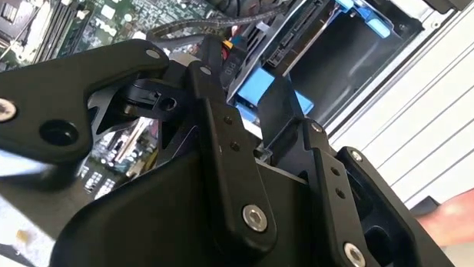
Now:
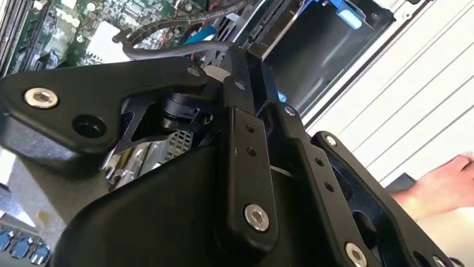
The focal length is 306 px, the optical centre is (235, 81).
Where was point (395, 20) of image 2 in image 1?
[423, 29]
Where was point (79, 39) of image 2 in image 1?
hidden
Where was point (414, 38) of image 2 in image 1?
[440, 55]
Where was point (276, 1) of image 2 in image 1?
[307, 11]
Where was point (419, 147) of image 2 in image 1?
[447, 168]
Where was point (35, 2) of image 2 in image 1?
[79, 12]
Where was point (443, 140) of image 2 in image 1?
[473, 162]
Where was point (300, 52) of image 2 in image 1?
[327, 63]
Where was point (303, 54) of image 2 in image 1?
[330, 65]
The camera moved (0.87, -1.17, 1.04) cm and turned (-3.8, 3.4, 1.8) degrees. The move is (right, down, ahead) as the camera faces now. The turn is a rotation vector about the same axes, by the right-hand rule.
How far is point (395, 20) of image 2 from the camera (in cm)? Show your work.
In image 1: (423, 29)
Lens distortion: small
Corrected for the turn = (423, 29) rotated by (3.8, -3.4, -1.8) degrees = (399, 4)
Disparity in y = 4 - 20 = -16 px
Pixels from centre = 4 - 81 = -77 px
Depth = (focal length * move down - pixels from centre * move ahead) / disparity = (306 * (-1.17) - (-77) * 1.04) / (-16) = (-358.02 - (-80.08)) / (-16) = -277.94 / (-16) = 17.4 cm
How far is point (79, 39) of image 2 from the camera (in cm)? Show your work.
In image 1: hidden, so can't triangulate
Estimated depth: about 33.7 cm
